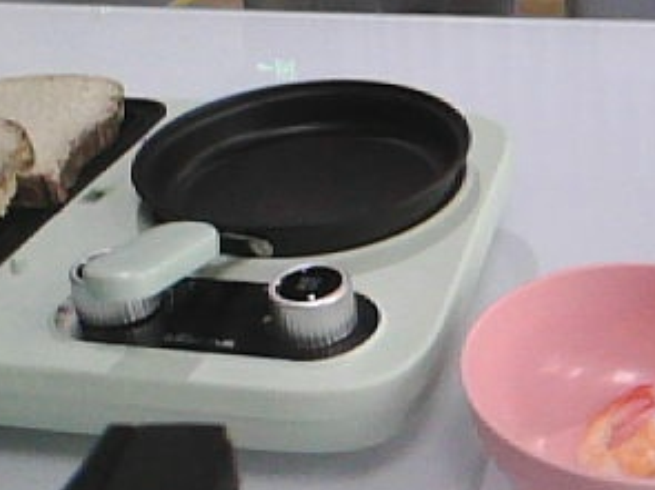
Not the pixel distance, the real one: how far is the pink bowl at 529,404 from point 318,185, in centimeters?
Close to 17.2 cm.
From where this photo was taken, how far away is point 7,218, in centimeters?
Close to 54.9 cm.
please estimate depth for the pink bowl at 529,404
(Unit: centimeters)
About 43.1 cm from the camera.
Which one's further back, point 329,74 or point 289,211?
That would be point 329,74.
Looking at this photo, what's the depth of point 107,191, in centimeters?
Estimated at 56.3 cm.
